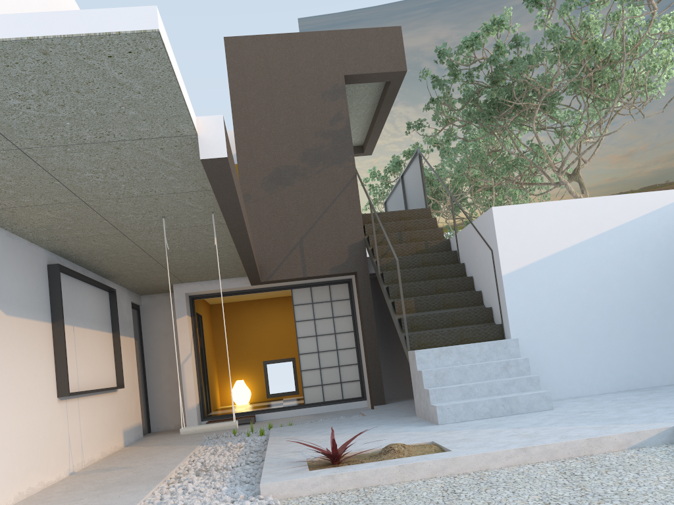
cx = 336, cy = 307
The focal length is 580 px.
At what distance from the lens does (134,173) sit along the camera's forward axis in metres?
3.87

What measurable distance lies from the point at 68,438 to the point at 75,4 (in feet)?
18.3

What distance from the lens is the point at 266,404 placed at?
1050 cm

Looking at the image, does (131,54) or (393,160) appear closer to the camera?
(131,54)

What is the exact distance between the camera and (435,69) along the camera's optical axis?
21.2m

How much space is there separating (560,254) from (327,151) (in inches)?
150

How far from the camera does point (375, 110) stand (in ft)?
35.1

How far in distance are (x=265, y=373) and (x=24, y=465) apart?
23.5 ft

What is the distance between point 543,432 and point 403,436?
3.95ft

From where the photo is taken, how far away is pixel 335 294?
930 centimetres

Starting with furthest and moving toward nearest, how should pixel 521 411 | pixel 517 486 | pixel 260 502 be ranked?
1. pixel 521 411
2. pixel 260 502
3. pixel 517 486

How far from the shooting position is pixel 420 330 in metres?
6.83

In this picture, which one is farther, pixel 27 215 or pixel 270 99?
pixel 270 99

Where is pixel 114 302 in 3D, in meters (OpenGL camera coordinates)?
(-2.87, 0.07, -7.50)

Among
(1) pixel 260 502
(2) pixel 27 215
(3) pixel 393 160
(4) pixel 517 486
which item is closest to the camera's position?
(4) pixel 517 486

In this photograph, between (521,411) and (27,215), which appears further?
(521,411)

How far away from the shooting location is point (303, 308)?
923cm

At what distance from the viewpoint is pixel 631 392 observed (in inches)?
249

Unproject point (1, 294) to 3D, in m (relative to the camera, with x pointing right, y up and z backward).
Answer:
(-2.66, 0.10, -4.61)

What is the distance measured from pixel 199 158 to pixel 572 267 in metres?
4.63

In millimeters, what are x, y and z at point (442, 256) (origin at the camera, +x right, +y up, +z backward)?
(1449, 695, -7973)

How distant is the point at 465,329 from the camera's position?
21.8ft

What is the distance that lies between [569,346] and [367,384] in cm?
321
